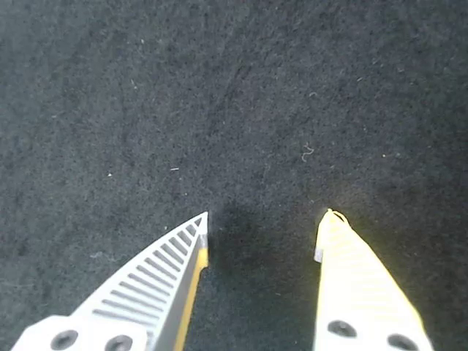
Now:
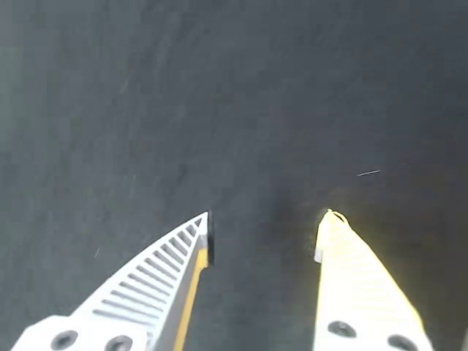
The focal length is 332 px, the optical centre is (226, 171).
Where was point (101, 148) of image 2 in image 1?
[121, 57]
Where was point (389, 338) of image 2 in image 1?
on the gripper
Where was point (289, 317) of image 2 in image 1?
hidden
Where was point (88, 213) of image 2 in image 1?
[96, 138]
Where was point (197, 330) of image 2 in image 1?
[213, 291]
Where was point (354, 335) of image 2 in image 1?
on the gripper
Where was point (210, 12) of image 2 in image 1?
out of view
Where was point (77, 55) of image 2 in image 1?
out of view
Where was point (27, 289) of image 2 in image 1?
[13, 220]
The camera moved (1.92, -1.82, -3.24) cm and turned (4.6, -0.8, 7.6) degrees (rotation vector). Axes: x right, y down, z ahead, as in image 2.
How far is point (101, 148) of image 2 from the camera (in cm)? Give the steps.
Match in image 1: (121, 57)
Lens distortion: small
Without the rotation = (121, 57) rotated by (-4.6, 0.8, -7.6) degrees = (116, 100)
Disparity in y = 100 − 148 = -48 px
Pixels from centre = 100 − 171 = -71 px
Depth = (focal length × move down − pixels from centre × move ahead) ÷ disparity = (332 × (-1.82) − (-71) × (-3.24)) ÷ (-48) = (-604.24 − 230.04) ÷ (-48) = -834.28 ÷ (-48) = 17.4 cm
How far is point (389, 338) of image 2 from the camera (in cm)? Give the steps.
Match in image 1: it moves with the camera, so can't triangulate
Depth by eye ≈ 7.0 cm
